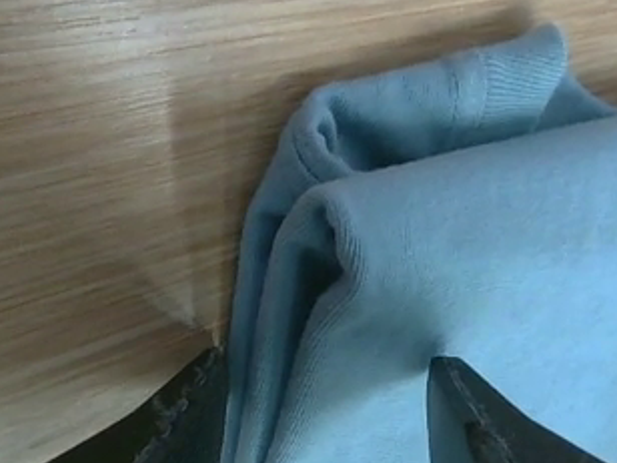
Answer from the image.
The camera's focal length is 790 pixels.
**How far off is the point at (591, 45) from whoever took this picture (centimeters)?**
17.6 cm

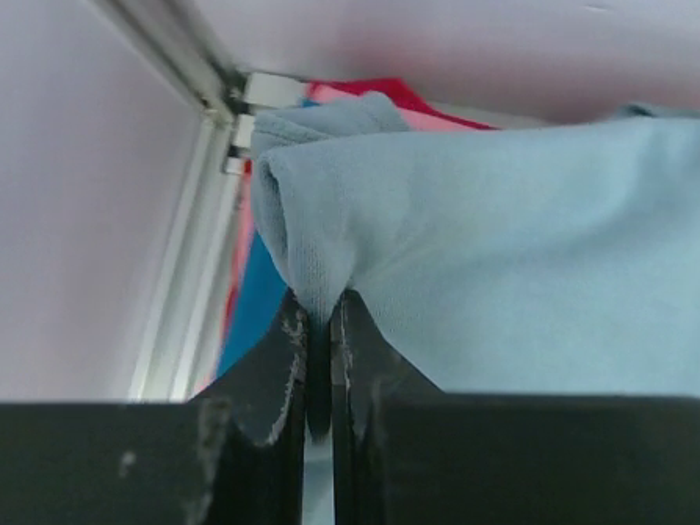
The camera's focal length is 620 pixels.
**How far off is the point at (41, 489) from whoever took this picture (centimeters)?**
3.1 cm

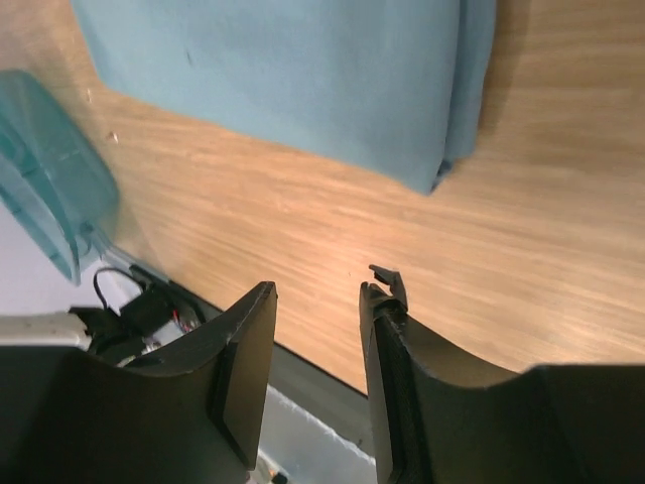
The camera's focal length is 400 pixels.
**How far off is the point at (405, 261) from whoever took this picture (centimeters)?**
22.4 cm

